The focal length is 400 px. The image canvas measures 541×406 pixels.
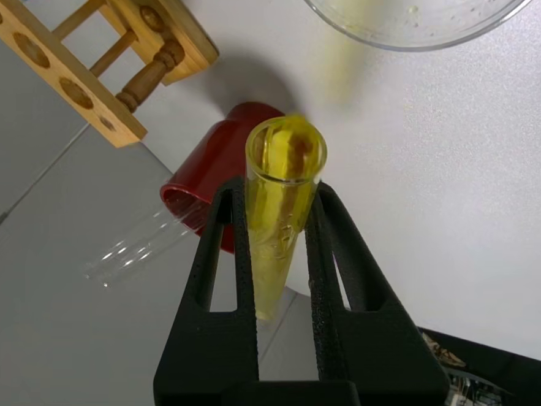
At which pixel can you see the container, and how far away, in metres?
[405, 23], 0.158 metres

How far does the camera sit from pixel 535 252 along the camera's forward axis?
27.4 centimetres

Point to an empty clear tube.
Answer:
[136, 250]

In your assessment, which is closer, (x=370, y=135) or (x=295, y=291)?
(x=370, y=135)

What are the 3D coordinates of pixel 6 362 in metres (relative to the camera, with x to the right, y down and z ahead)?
(-0.264, 0.160, 0.374)

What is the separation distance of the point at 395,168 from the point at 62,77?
8.53 inches

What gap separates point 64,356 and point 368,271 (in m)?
0.43

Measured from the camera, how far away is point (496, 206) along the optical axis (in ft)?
0.85

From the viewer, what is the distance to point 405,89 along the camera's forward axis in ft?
0.72

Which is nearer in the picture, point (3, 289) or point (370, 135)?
point (370, 135)

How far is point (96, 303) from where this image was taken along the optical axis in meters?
0.43

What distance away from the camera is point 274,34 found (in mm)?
231

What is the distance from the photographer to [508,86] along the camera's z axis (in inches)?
7.47

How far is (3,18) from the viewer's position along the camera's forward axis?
0.19m

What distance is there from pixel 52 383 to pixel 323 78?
0.41 metres

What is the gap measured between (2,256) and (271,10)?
0.34m

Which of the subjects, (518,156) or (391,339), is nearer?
(391,339)

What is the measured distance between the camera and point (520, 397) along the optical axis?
892mm

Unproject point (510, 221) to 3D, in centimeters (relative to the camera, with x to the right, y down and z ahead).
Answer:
(15.3, 1.2, 26.3)
